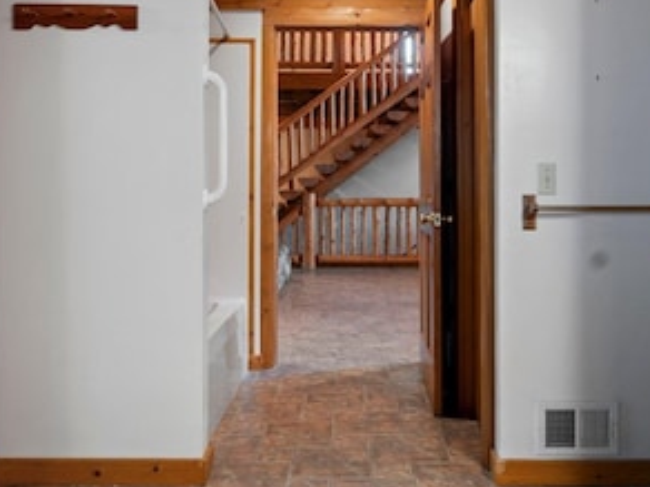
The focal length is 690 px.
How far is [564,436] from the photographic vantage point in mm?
2594

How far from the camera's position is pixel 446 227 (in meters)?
3.47

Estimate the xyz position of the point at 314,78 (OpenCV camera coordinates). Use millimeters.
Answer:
(-109, -2579, 10737)

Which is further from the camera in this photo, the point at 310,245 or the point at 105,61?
the point at 310,245

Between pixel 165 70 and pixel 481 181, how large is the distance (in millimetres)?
1319

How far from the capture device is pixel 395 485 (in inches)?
105

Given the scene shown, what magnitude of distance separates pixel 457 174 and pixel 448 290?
23.3 inches

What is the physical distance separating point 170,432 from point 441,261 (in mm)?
1492

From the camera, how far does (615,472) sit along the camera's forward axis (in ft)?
8.42

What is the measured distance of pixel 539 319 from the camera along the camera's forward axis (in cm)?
257

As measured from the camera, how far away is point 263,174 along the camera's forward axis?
14.5 ft

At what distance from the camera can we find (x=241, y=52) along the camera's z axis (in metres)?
4.36

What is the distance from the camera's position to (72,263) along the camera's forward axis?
278 centimetres

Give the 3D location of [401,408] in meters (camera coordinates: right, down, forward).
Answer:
(0.42, 0.85, 3.62)

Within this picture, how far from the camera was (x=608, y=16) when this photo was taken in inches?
96.1

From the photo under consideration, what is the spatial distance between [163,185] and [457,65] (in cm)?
157

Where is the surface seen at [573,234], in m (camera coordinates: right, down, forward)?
(0.95, -0.03, 2.52)

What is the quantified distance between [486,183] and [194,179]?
3.73 ft

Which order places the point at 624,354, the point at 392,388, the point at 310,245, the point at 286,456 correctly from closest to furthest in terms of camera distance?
the point at 624,354
the point at 286,456
the point at 392,388
the point at 310,245

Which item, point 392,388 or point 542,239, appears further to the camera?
point 392,388

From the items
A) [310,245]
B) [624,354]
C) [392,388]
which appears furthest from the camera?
[310,245]

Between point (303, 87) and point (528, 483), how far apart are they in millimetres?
9050

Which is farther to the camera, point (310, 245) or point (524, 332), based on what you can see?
point (310, 245)
